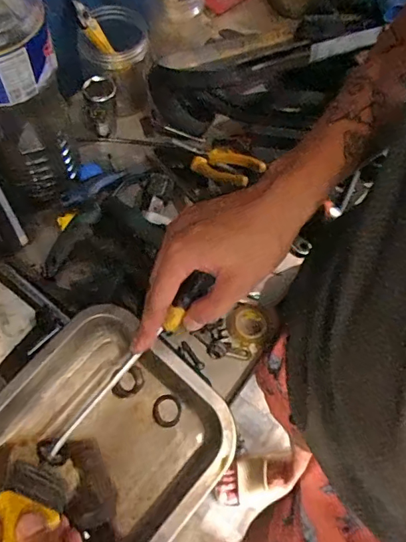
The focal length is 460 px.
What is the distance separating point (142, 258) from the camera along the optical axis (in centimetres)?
52.9

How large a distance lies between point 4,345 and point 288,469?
952 millimetres

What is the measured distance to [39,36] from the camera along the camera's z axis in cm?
35.9

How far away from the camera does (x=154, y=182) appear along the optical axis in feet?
1.838

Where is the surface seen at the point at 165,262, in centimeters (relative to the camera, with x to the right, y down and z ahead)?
(-3.0, -0.8, 35.6)

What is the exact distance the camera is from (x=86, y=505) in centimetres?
43.6

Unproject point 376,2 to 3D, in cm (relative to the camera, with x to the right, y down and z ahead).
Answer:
(25.5, -39.6, 66.1)

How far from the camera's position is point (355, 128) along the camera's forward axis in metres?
0.346

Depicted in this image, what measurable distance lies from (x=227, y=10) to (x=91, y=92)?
12.42 inches

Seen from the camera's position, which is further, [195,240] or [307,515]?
[307,515]

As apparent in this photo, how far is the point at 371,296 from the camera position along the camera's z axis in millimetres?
316

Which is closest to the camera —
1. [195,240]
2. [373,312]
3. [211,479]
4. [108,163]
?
[373,312]

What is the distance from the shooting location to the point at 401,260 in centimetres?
28.3

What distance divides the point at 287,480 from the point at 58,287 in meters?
0.938

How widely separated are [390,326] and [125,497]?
0.288 meters

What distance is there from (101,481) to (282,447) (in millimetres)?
993

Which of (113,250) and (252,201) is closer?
(252,201)

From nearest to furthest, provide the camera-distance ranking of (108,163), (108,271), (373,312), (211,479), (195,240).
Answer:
(373,312) → (195,240) → (211,479) → (108,271) → (108,163)

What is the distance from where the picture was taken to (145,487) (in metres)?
0.439

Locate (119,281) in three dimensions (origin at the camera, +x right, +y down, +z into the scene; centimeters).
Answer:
(-9.5, 1.1, 52.0)

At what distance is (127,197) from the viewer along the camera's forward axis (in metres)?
0.566

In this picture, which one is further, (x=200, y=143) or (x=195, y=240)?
(x=200, y=143)

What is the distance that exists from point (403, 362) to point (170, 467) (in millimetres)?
245
